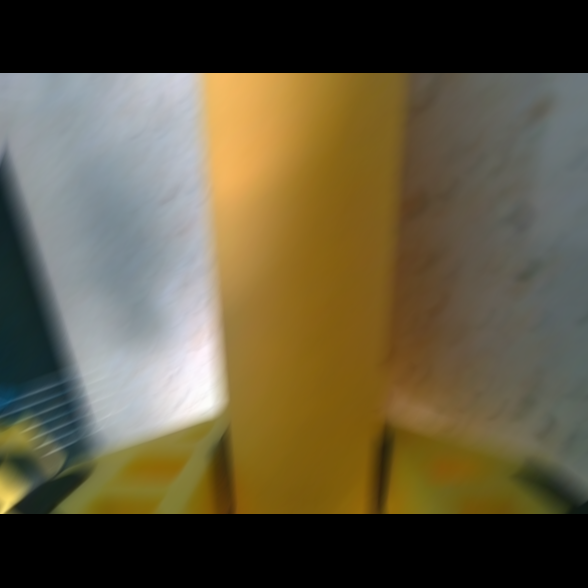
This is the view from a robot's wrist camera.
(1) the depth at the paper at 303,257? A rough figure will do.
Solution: 6 cm
